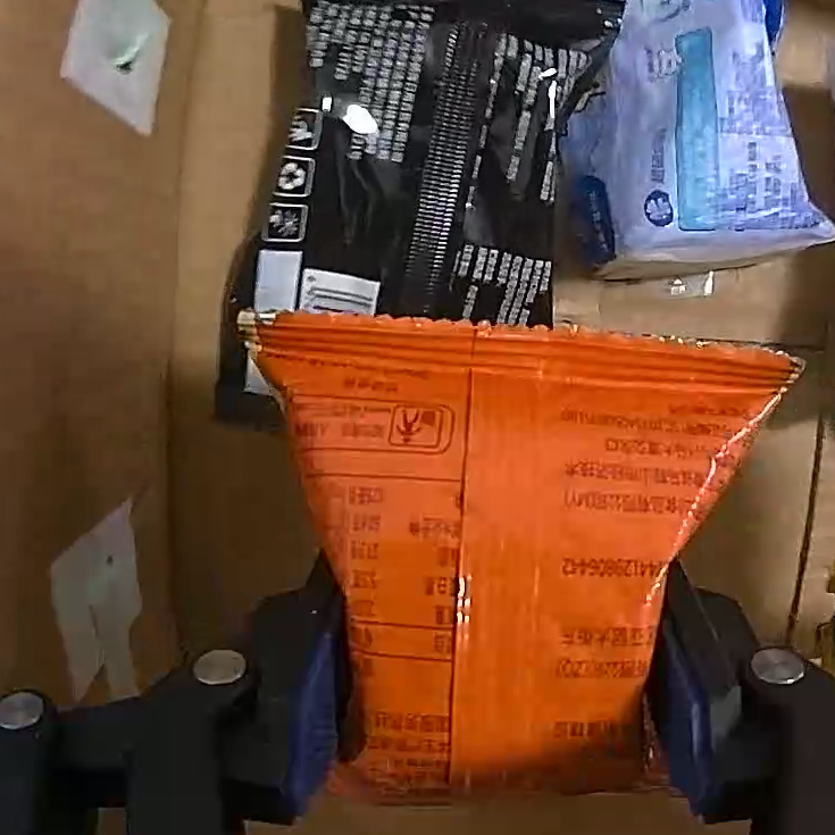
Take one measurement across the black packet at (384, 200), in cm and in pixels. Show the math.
Actual size ≈ 7.0 cm
Edges: (275, 178), (553, 236)
Apparent size = √((553 - 275)² + (236 - 178)²) = 284 px
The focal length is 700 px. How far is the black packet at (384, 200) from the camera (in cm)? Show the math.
Distance = focal length × actual size / apparent size = 700 × 7.0 / 284 = 17.3 cm
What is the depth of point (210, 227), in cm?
16.4
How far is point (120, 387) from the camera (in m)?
0.133
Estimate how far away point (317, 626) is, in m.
0.083
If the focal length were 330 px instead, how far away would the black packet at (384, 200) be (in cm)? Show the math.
Distance = focal length × actual size / apparent size = 330 × 7.0 / 284 = 8.1 cm
